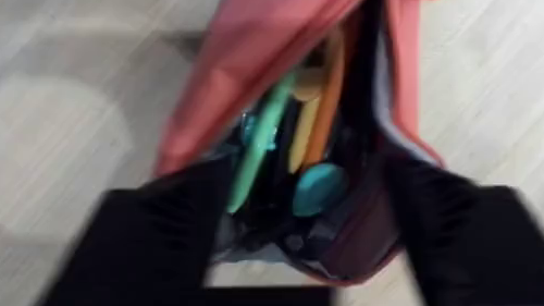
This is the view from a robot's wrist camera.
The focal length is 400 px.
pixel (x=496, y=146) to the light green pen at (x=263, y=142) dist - 19.2 cm.
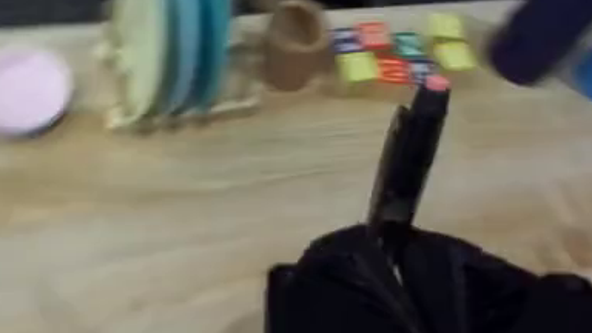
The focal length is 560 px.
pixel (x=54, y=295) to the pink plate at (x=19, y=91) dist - 17.2 cm.
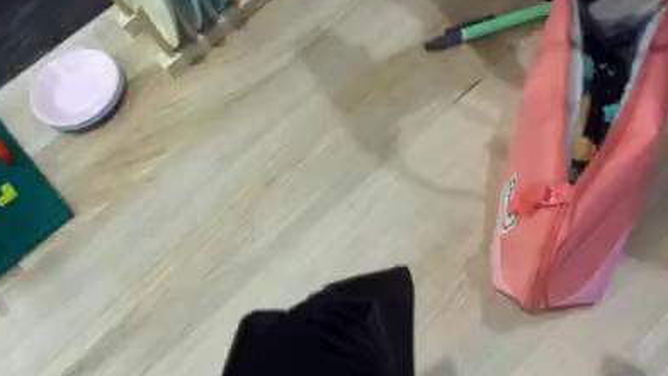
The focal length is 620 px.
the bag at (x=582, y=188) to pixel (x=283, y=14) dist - 33.6 cm.
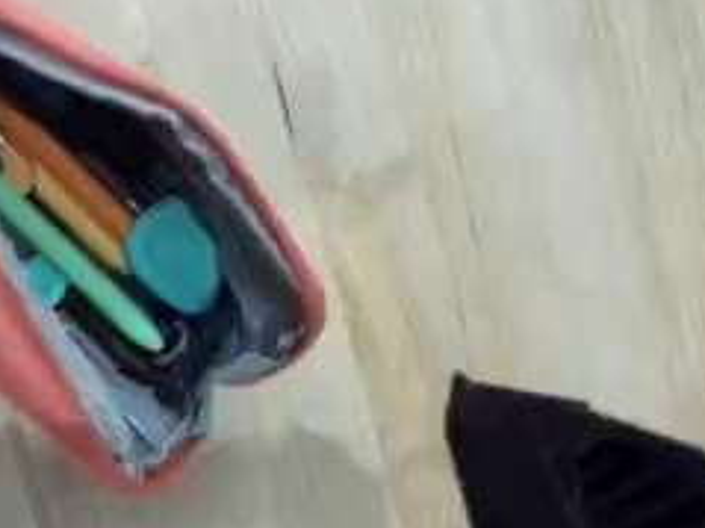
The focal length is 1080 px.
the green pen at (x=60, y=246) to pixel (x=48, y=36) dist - 7.8 cm.
